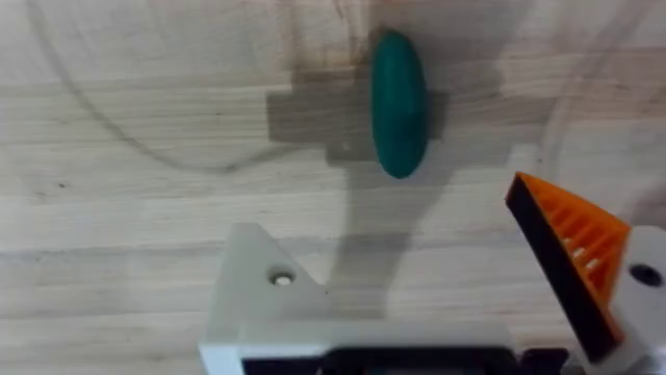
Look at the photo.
- What would you say the width of the dark green vegetable at (x=399, y=101) is?
- Approximately 3.3 cm.
- Longest side of the dark green vegetable at (x=399, y=101) — how long?
- Approximately 8.6 cm.
